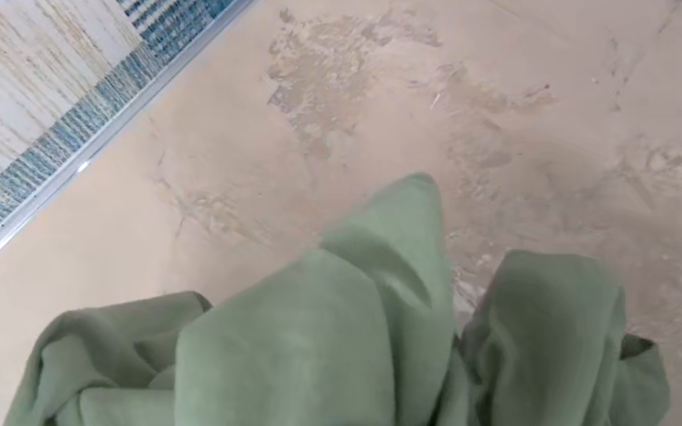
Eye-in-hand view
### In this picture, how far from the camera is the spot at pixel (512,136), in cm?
32.9

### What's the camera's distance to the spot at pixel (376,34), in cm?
39.0

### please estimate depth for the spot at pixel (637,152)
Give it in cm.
30.8

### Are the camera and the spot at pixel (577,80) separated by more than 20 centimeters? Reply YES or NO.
YES

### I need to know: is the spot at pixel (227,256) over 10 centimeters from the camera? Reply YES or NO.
YES

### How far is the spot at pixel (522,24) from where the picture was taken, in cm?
36.2

